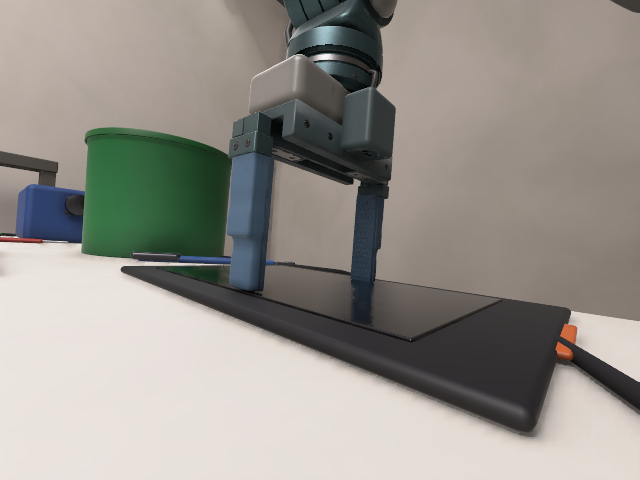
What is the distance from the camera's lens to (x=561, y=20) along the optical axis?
91.6 cm

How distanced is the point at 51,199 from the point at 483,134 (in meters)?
1.254

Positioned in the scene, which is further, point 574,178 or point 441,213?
point 441,213

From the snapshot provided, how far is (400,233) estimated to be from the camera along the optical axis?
122.9 cm

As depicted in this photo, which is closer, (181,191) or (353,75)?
(353,75)

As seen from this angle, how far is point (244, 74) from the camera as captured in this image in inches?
62.60

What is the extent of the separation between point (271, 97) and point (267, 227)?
0.248ft

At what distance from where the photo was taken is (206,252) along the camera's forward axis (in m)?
0.447

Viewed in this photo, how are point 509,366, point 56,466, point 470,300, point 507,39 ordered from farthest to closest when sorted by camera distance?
point 507,39 > point 470,300 > point 509,366 > point 56,466

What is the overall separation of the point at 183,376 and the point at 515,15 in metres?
1.404

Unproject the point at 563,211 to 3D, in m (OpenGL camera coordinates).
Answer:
(0.734, 0.086, -0.888)

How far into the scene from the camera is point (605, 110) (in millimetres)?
839

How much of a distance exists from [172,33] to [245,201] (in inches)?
62.26

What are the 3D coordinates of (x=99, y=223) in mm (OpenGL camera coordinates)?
(-293, 22, -391)

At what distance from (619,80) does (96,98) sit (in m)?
1.709

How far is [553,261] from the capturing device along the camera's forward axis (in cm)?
89.7

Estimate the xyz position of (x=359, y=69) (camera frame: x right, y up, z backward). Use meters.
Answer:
(0.025, 0.108, -0.187)

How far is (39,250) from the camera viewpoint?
0.418 meters

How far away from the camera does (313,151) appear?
0.593ft

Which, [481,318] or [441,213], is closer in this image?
[481,318]

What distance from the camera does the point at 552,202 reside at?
35.67 inches

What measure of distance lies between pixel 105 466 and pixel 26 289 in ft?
0.576

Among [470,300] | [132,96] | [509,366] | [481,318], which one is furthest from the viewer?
[132,96]
